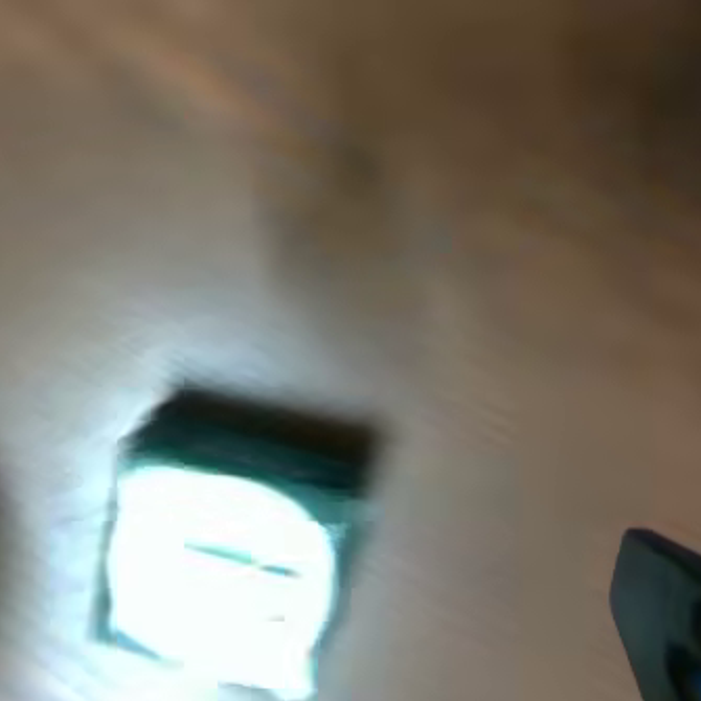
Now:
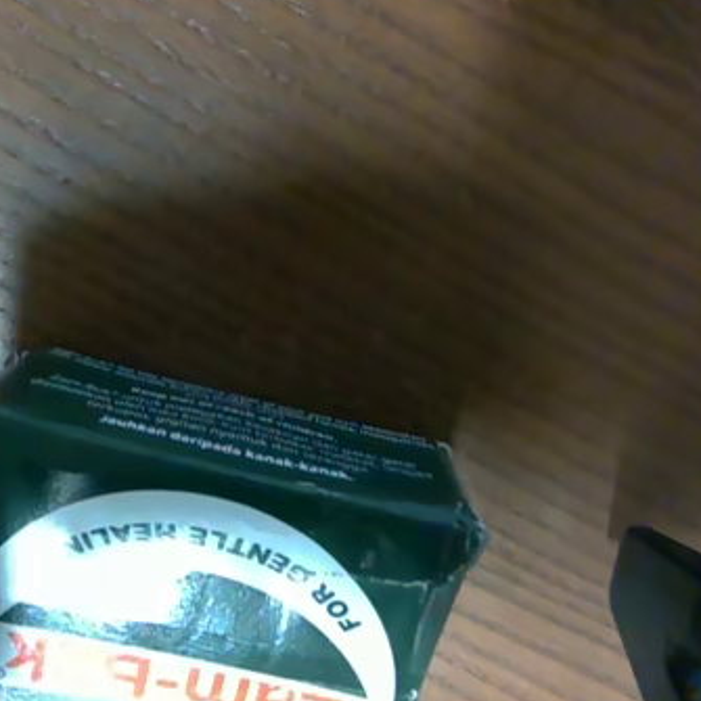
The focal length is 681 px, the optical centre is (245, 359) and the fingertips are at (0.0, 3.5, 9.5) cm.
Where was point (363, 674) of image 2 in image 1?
[311, 578]
